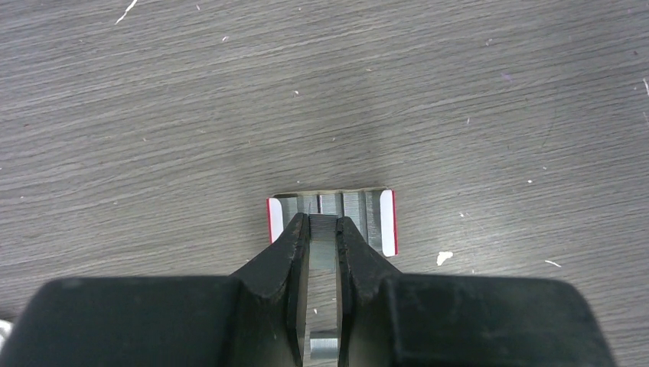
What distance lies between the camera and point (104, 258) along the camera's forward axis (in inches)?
7.88

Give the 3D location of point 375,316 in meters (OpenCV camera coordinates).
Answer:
(0.007, 0.018, 0.045)

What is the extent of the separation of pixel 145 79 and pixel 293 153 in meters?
0.10

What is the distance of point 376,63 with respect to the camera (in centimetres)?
19.4

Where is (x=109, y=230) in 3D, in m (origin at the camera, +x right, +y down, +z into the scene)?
(-0.131, 0.027, 0.200)

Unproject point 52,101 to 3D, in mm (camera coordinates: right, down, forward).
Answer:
(-165, -51, 199)

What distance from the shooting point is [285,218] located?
0.612 feet

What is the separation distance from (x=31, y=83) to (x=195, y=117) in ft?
0.34

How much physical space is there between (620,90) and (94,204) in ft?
1.05

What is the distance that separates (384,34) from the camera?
0.634ft

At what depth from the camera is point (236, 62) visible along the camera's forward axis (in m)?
0.20

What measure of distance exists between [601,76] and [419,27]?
0.363 feet

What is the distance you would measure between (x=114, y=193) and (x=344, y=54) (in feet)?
0.53

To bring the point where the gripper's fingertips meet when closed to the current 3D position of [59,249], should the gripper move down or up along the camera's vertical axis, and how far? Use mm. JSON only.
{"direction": "down", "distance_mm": 21}

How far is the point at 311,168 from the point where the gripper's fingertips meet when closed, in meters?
0.05

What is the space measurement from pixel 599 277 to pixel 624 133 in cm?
8.7

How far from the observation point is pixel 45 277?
0.20 m

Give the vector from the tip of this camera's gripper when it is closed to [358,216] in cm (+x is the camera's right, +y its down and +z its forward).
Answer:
(2.2, 0.0, 4.1)

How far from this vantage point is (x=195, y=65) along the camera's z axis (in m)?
0.20

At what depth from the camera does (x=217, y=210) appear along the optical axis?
0.649 ft

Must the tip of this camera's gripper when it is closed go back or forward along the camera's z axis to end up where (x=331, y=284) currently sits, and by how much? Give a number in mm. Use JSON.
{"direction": "forward", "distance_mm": 48}

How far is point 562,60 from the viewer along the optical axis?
19.2 centimetres
